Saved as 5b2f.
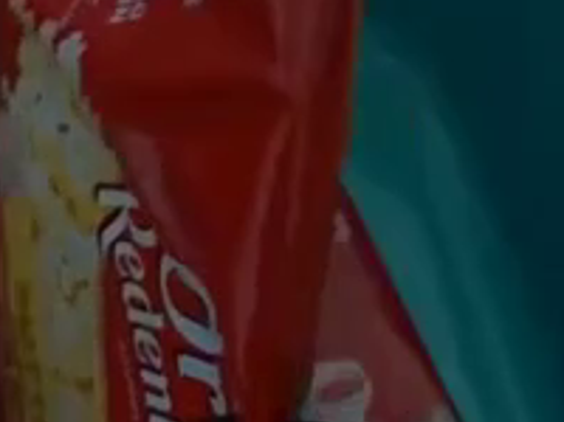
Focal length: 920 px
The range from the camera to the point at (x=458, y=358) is 0.236 m.
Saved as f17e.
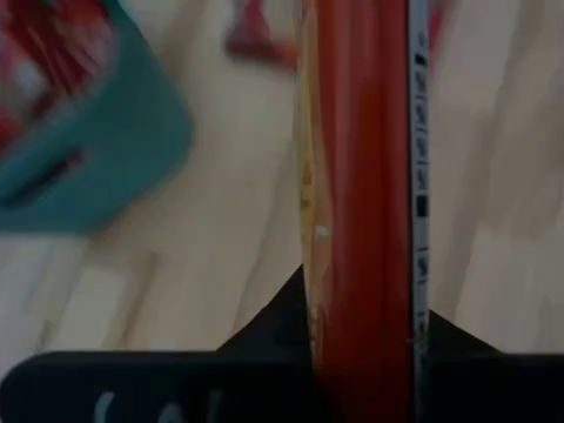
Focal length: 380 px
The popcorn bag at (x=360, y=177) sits 0.052 m from the camera.
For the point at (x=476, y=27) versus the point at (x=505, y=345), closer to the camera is the point at (x=505, y=345).
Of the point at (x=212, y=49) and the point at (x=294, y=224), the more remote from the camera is the point at (x=212, y=49).
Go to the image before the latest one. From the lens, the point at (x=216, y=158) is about 0.107 m away.
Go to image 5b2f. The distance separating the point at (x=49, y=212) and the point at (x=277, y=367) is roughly 0.045 m.
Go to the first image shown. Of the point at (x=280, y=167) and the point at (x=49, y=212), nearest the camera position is the point at (x=280, y=167).
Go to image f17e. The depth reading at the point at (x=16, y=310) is 0.303 m.
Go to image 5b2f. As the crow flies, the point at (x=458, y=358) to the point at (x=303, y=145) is 0.148 m.
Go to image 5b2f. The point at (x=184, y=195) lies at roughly 0.109 m from the camera.
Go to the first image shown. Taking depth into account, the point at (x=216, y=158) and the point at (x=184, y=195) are 0.006 m apart.
